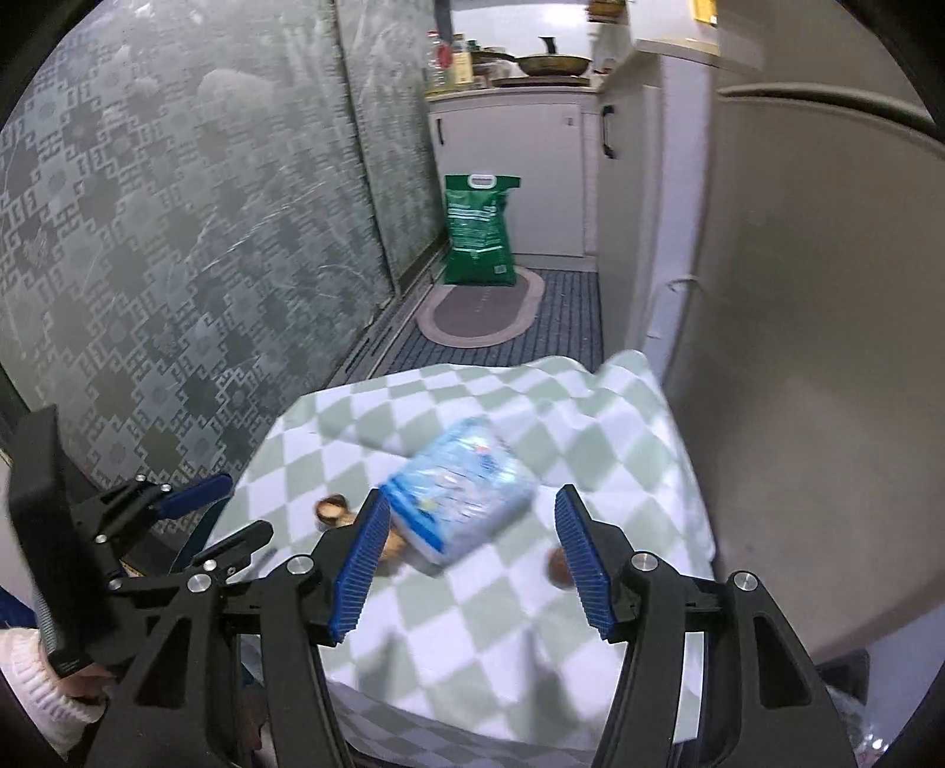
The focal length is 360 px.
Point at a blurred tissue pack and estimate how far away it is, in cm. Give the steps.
Pixel: (458, 500)
Endpoints: (402, 536), (510, 452)
Span in pixels = √((510 − 402)² + (536 − 452)²) = 137 px
True span ≈ 7.3 cm
Depth = focal length × true span ÷ span in pixels = 360 × 7.3 ÷ 137 = 19.2 cm
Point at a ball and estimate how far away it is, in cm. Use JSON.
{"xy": [557, 572], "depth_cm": 16.2}
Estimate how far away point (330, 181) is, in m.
0.660
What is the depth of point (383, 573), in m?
0.176
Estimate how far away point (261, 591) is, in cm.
6.0
